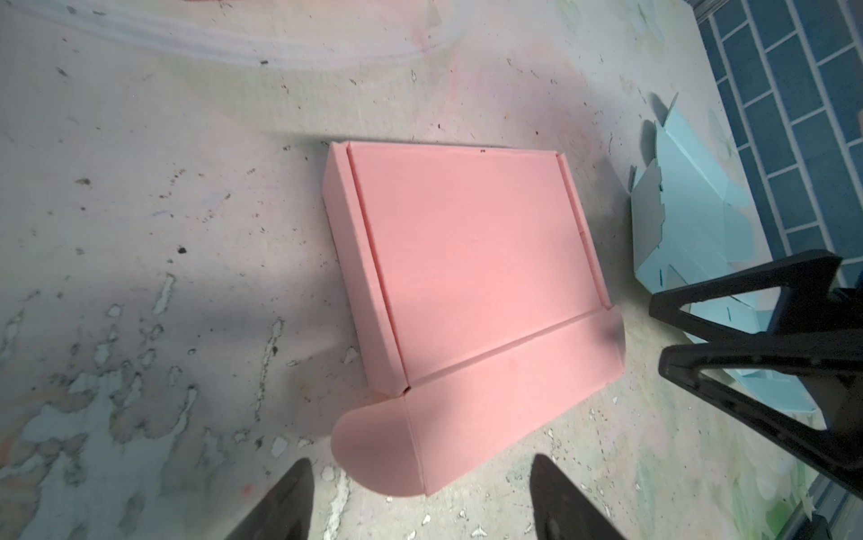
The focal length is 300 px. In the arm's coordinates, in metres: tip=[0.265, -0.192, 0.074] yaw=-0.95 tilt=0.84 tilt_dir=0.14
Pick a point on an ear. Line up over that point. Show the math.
Ear: at (373, 449)
Going straight down, the gripper lands at: (384, 453)
Error right in the picture ≈ -0.004 m
Error up in the picture ≈ 0.002 m
Picture right, in the arm's axes = (cos(yaw), sin(yaw)) = (cos(-0.95), sin(-0.95)) = (0.582, -0.813)
Picture up, in the arm's axes = (-sin(yaw), cos(yaw)) = (0.813, 0.582)
Move = error right * picture right + error up * picture up = -0.004 * (0.582, -0.813) + 0.002 * (0.813, 0.582) = (-0.001, 0.004) m
New position = tip + move = (0.265, -0.192) + (-0.001, 0.004) = (0.264, -0.188) m
Length of the move = sqrt((-0.001)^2 + 0.004^2) = 0.004 m
Lined up before the move (within 0.02 m)? 0.004 < 0.02, so yes
